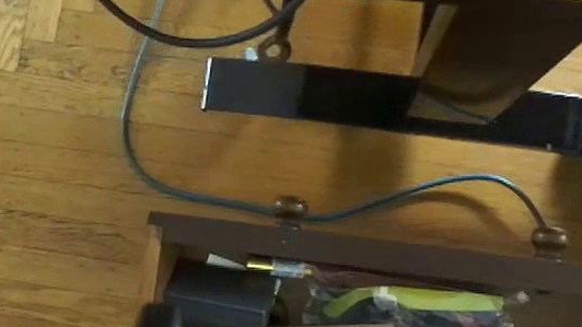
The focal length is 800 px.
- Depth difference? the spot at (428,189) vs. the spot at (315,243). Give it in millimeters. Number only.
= 613
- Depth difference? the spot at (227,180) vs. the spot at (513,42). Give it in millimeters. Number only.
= 542
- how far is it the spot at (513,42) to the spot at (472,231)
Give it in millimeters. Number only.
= 550
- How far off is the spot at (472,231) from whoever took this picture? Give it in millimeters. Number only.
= 1163
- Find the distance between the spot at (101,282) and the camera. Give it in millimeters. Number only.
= 1200
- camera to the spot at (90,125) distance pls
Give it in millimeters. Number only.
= 1229
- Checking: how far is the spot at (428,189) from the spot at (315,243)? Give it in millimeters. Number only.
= 639
